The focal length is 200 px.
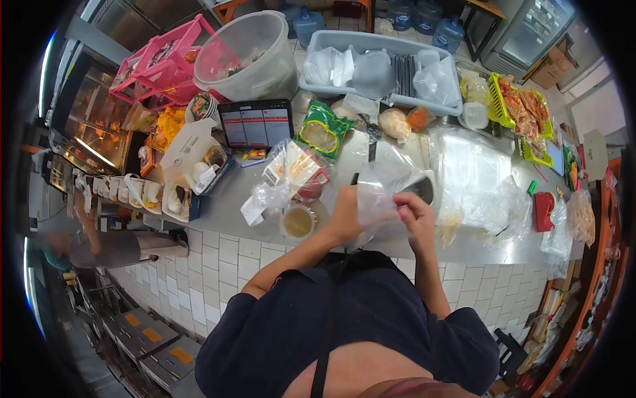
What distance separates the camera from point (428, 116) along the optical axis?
52.2 cm

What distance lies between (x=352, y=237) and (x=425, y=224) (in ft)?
0.400

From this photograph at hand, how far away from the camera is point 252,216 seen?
57.0cm

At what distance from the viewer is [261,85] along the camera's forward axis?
0.483 metres

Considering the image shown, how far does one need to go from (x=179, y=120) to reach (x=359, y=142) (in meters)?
0.729

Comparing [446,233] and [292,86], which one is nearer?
[446,233]

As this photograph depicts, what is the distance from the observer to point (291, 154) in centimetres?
50.1

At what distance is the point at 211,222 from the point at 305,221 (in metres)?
0.380

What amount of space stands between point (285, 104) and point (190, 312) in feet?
7.866

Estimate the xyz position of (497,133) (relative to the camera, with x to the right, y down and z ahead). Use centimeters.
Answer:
(63.7, -22.4, 51.4)

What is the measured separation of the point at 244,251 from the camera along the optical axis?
1545 millimetres

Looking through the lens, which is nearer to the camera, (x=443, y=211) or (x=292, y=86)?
(x=443, y=211)

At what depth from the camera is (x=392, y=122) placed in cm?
54.0

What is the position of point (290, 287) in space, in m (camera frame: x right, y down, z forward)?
(-0.045, 0.129, 0.261)

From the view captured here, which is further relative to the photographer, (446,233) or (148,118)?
(148,118)

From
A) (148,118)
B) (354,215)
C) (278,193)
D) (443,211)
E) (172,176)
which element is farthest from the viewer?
(148,118)

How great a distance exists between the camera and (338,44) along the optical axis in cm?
58.2

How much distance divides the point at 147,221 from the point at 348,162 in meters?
1.944

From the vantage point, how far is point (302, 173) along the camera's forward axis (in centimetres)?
48.9

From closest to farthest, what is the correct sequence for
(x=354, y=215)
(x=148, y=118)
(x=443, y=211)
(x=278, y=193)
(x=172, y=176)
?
(x=354, y=215) → (x=278, y=193) → (x=443, y=211) → (x=172, y=176) → (x=148, y=118)

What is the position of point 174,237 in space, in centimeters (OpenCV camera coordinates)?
(-152.1, 43.5, 165.6)

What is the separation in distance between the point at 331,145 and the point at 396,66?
0.382m

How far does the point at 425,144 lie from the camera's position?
0.578 meters
